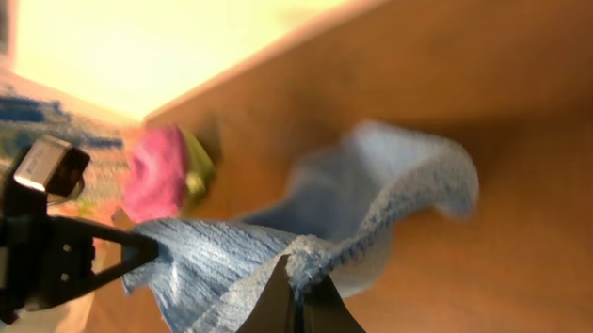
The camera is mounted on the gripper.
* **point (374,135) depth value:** 32 cm
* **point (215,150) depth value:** 56 cm
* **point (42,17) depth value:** 67 cm
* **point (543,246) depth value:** 20 cm
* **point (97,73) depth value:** 85 cm
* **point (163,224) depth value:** 25 cm
